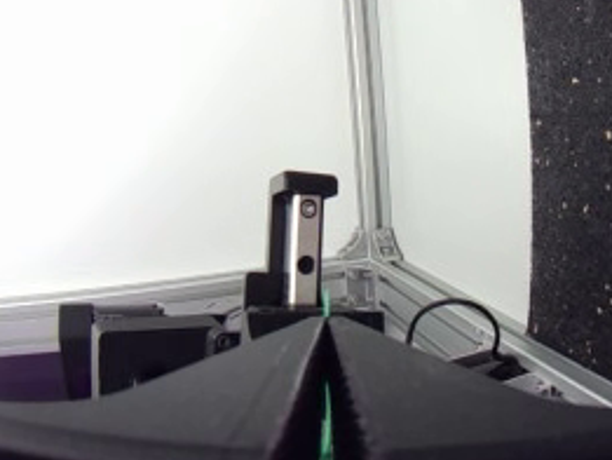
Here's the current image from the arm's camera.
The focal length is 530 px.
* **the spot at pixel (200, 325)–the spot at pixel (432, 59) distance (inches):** 20.1
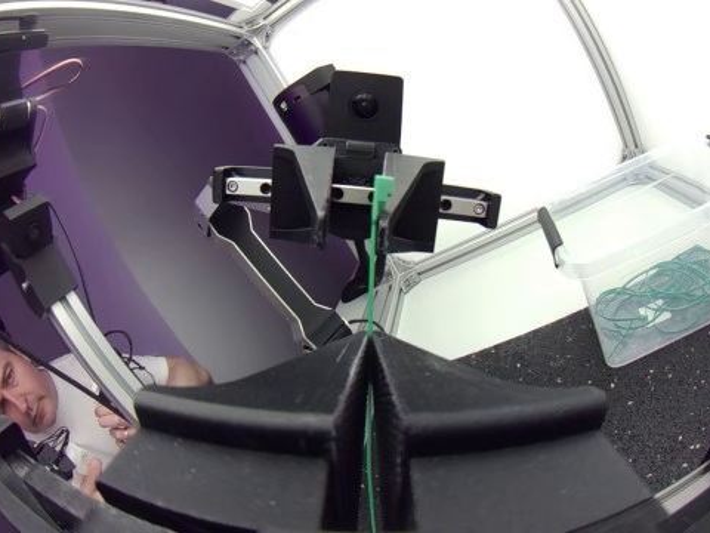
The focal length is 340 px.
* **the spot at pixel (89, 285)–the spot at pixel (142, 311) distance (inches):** 10.9
